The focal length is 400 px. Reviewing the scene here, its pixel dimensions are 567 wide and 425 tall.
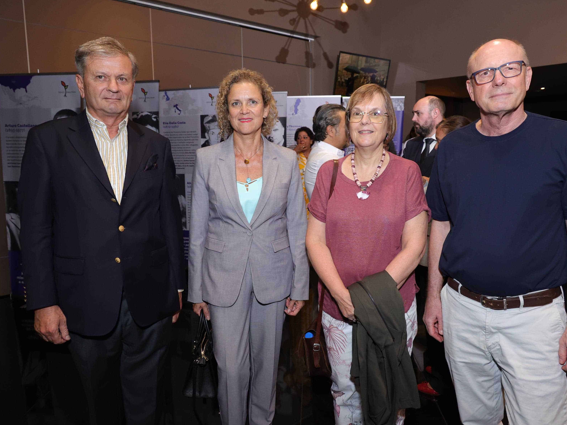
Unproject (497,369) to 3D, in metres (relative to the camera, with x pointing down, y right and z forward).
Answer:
(0.69, 0.94, 1.72)

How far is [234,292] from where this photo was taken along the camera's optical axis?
6.52 ft

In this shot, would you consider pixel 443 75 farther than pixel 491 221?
Yes

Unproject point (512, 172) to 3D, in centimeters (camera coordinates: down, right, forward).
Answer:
(-16, 90, 154)

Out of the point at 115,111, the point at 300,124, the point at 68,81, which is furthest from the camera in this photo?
the point at 300,124

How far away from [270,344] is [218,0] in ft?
20.4

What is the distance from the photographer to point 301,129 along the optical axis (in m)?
5.92

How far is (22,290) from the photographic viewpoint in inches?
177

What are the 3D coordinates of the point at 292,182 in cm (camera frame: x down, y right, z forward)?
(-15, 5, 210)

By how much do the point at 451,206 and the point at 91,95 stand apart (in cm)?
168

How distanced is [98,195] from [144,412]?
1.11m

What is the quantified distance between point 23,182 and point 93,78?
547 millimetres

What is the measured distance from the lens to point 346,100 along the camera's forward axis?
25.1ft

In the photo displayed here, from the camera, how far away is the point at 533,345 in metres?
1.53

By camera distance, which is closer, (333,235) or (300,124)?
(333,235)

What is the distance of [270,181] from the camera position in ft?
6.68

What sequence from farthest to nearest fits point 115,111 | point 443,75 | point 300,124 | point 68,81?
1. point 443,75
2. point 300,124
3. point 68,81
4. point 115,111

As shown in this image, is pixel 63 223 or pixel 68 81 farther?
pixel 68 81

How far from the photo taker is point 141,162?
1.92 m

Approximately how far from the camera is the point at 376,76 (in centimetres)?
928

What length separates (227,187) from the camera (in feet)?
6.53

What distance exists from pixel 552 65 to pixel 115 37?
279 inches

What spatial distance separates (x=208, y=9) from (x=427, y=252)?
553cm
